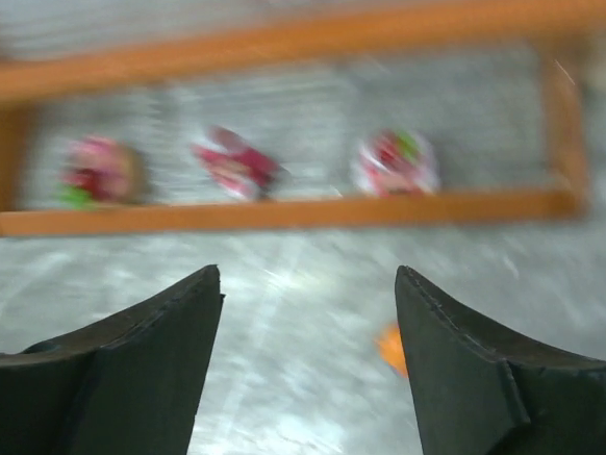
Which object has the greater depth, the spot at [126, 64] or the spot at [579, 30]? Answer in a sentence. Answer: The spot at [126, 64] is deeper.
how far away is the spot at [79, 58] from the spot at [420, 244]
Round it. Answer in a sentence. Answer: It comes to 9 inches.
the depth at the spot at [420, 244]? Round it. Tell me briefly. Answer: Around 12 inches.
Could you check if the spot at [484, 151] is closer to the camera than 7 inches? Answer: no
